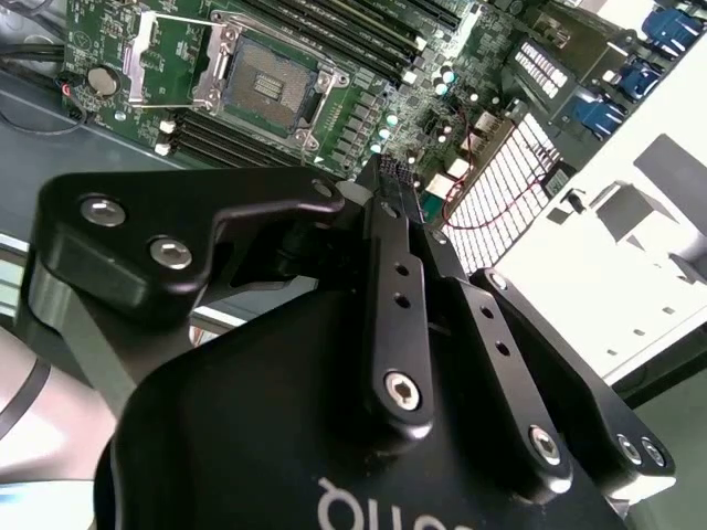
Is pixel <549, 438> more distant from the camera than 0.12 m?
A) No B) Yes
A
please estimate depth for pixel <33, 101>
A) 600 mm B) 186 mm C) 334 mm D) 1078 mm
C
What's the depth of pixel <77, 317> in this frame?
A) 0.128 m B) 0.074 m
B
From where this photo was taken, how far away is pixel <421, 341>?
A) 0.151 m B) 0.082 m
B
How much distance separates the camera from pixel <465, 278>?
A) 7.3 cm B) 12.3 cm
B
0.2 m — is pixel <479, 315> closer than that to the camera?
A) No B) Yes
B
